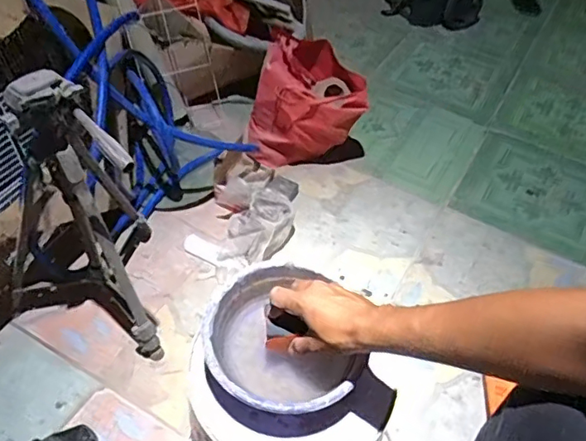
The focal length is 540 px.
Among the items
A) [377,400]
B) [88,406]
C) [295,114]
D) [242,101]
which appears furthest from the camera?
[242,101]

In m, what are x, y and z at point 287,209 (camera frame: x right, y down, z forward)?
(-0.012, -0.026, 1.226)

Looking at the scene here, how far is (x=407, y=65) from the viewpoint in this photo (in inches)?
67.38

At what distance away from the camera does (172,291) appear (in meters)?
1.14

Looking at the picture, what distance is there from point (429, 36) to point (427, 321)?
5.315 feet

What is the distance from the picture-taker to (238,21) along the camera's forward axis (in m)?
1.40

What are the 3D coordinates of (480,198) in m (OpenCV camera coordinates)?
(0.474, -0.055, 1.359)

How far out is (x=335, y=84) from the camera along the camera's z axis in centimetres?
130.0

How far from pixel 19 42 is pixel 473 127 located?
1.17 meters

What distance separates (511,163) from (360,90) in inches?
19.81

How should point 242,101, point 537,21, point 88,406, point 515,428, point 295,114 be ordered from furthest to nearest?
point 537,21
point 242,101
point 295,114
point 88,406
point 515,428

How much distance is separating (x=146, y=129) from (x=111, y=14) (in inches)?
10.42

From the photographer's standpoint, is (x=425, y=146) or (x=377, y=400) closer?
(x=377, y=400)

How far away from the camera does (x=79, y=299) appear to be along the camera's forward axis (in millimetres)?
1086

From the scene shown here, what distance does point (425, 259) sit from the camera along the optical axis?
122.2 cm

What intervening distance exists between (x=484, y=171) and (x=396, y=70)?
18.36 inches

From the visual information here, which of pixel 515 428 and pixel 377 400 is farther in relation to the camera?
pixel 377 400

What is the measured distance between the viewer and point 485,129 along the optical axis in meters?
1.55

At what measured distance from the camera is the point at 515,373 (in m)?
0.43

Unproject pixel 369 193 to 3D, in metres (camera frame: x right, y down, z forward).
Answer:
(0.194, -0.068, 1.358)

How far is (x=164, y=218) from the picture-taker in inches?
49.31

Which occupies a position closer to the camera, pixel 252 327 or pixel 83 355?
pixel 252 327

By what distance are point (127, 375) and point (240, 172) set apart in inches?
21.51
